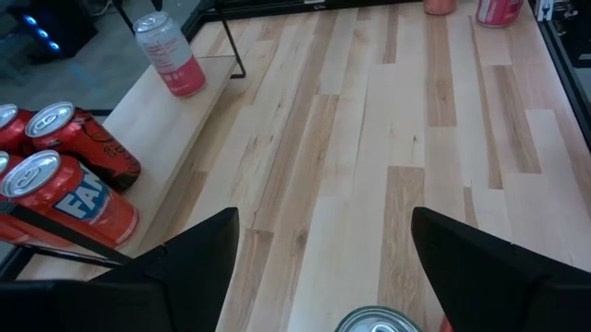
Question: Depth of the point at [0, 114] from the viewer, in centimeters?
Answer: ~33.8 centimeters.

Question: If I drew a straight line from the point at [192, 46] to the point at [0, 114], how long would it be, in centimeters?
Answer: ~42.4 centimeters.

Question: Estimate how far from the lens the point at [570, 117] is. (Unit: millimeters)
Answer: ~386 millimeters.

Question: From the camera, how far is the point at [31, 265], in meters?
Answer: ~0.413 meters.

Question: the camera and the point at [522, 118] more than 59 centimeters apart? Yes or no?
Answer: No.

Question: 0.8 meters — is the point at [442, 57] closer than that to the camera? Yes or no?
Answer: Yes.

